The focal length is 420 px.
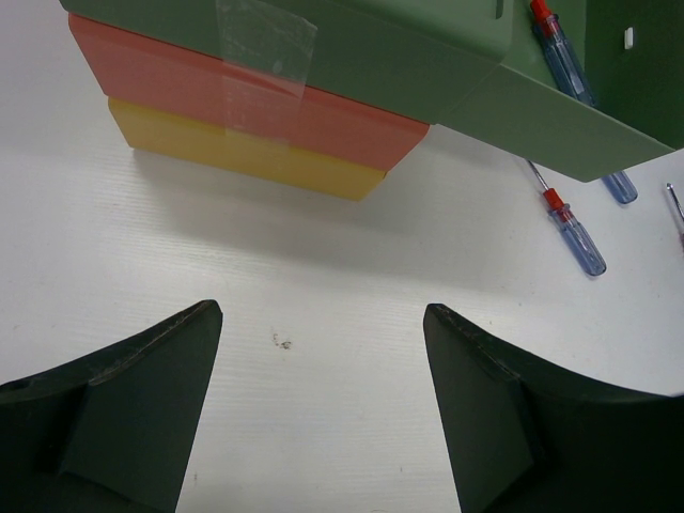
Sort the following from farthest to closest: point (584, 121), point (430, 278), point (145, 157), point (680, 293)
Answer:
point (680, 293)
point (430, 278)
point (145, 157)
point (584, 121)

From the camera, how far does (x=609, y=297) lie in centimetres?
43.5

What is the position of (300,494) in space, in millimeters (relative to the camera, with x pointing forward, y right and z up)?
(320, -28, -178)

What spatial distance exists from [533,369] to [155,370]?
0.084 m

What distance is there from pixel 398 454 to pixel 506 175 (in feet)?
0.949

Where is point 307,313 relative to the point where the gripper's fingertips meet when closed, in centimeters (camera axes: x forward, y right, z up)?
(19.8, -2.0, -2.5)

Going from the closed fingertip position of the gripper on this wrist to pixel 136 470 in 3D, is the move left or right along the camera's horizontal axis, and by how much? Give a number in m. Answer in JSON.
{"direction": "left", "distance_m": 0.038}

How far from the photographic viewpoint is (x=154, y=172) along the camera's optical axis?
1.101ft

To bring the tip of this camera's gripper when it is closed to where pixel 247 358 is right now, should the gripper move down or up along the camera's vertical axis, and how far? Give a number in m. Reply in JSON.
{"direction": "down", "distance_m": 0.058}

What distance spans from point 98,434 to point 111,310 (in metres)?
0.266

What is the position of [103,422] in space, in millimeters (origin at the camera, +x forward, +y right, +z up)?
(77, -43, -30)

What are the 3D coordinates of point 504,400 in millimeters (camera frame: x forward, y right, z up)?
(81, 33, -27)

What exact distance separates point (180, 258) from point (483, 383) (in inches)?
11.25

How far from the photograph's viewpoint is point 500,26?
0.175 meters

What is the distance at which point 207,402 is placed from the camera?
314 millimetres

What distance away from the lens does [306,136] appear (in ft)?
0.884

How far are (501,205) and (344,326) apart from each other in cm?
20.5

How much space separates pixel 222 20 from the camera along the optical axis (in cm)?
18.2

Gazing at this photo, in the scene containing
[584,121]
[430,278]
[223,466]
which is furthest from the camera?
[430,278]

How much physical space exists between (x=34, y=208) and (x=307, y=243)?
8.19 inches

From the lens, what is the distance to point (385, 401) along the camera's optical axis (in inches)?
13.84

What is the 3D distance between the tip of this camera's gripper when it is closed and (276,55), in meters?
0.128

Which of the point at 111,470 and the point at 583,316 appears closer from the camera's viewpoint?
the point at 111,470

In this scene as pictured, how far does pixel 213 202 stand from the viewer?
13.53 inches

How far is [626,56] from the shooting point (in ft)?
0.857

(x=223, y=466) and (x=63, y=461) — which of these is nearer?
(x=63, y=461)

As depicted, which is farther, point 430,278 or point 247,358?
point 430,278
